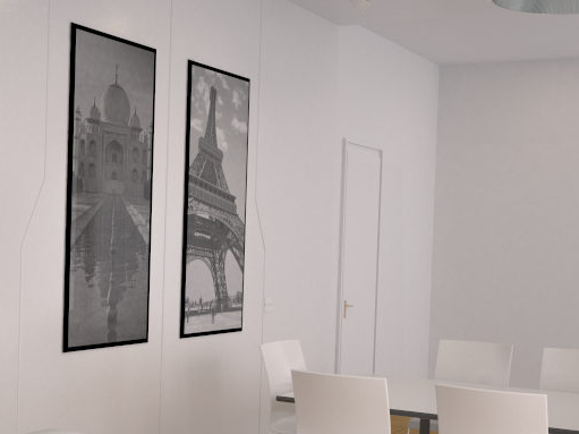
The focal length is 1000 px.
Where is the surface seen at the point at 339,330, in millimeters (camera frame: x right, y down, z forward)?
(441, 1007, 8893)

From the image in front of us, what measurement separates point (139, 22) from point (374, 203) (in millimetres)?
4081

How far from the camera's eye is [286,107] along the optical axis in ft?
25.1

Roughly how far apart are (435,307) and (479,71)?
2580 millimetres

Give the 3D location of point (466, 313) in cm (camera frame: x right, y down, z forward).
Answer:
(191, 104, 1088)

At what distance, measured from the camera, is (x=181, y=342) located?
253 inches

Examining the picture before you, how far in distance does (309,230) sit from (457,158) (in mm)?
3478

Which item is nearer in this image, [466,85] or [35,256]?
[35,256]

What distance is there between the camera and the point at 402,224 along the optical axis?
10287mm

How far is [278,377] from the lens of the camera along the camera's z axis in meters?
5.70

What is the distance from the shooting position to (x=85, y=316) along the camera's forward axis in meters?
5.53

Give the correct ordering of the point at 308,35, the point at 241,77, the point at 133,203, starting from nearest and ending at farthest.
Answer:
1. the point at 133,203
2. the point at 241,77
3. the point at 308,35

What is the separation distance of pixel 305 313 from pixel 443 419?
3.69 m

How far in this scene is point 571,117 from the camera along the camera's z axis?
34.3 feet

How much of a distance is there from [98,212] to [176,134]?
3.08 ft

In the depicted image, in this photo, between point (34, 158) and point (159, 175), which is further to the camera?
point (159, 175)

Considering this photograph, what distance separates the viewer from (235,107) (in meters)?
6.94

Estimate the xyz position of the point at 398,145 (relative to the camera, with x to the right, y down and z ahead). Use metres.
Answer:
(1.08, -0.71, 10.12)

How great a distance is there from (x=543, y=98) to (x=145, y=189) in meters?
5.85

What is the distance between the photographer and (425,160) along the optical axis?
10.8m

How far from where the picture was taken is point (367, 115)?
9.43 m

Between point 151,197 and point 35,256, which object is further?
point 151,197

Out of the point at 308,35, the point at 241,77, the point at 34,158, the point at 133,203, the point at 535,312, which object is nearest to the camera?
the point at 34,158
